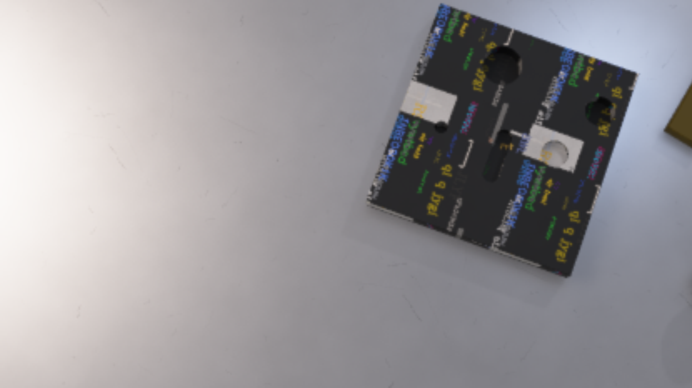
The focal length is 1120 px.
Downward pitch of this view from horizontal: 82°
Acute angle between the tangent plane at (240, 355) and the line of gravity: 90°
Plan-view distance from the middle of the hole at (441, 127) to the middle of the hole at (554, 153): 7 cm
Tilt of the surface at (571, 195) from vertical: 90°
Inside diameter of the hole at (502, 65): 2 cm
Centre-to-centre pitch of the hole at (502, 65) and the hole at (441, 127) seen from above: 5 cm
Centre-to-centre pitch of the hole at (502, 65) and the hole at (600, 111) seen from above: 6 cm
